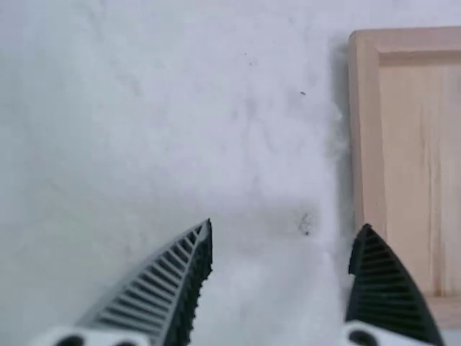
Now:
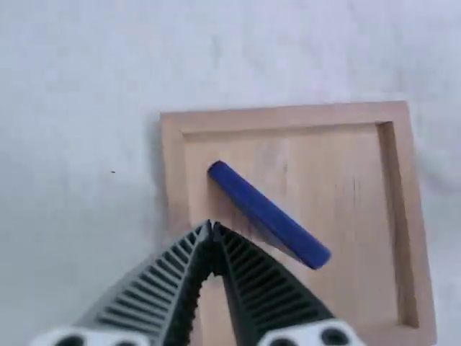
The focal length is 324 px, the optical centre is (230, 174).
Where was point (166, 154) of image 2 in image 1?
[360, 77]
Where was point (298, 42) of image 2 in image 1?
out of view
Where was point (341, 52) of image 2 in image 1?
out of view
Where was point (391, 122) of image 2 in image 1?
out of view
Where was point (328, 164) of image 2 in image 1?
out of view
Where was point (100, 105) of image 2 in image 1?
[282, 26]
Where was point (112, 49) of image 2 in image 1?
out of view
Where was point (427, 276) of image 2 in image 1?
out of view
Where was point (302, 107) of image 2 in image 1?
out of view
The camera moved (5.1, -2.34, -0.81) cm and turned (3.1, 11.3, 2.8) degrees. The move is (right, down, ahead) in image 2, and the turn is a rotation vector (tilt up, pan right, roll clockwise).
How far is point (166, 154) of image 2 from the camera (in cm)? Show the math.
Match in image 1: (360, 77)
Lens distortion: small
Without the rotation = (360, 77) rotated by (-3.1, -11.3, -2.8) degrees = (285, 96)
Disparity in x = 285 - 166 = 119 px
Pixels from centre = 285 - 230 = 55 px
Depth = (focal length * move right - pixels from centre * move ahead) / disparity = (324 * 5.1 - 55 * (-0.81)) / 119 = (1652.4 - (-44.55)) / 119 = 1696.95 / 119 = 14.3 cm
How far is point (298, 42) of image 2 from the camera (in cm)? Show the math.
Match in image 1: out of view, so can't triangulate
Depth by eye: about 17.1 cm
